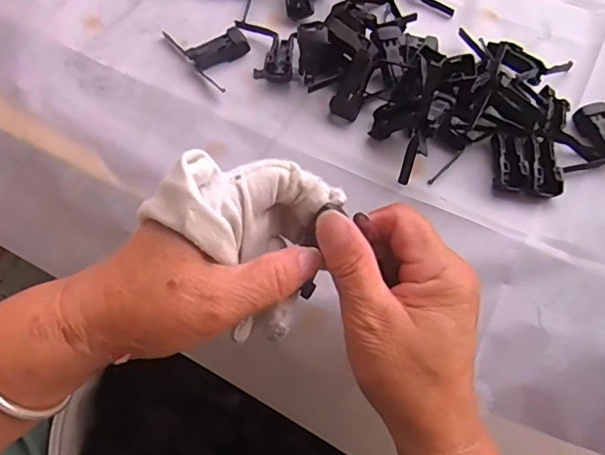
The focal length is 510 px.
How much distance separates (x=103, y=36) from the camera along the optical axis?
412mm

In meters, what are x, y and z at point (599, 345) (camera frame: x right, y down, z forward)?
(0.165, 0.066, 0.282)

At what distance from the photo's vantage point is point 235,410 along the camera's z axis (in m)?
0.482

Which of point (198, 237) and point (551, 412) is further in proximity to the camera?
point (551, 412)

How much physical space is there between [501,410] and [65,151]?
0.329m

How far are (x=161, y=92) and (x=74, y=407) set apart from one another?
0.312 m

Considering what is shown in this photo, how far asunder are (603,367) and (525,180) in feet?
0.415

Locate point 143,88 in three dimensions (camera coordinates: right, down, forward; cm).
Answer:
(-12.2, -10.6, 38.9)

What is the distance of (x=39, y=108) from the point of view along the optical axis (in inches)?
14.49

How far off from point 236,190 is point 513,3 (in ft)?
1.109

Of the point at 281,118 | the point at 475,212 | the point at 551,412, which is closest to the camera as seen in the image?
the point at 551,412

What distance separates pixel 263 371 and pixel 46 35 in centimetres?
31.2

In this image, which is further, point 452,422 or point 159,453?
point 159,453

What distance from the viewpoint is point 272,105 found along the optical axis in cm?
38.4

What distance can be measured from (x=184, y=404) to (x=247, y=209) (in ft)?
1.060

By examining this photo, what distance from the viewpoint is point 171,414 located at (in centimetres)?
48.6

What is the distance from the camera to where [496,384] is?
28.5 centimetres

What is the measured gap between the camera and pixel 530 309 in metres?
0.303

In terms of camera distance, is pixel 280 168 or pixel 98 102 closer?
pixel 280 168

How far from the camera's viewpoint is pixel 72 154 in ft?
1.179

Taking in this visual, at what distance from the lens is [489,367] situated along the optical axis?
0.949ft

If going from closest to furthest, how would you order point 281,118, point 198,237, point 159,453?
point 198,237 < point 281,118 < point 159,453

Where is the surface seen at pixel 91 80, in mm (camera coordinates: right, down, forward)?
(-163, -113, 392)
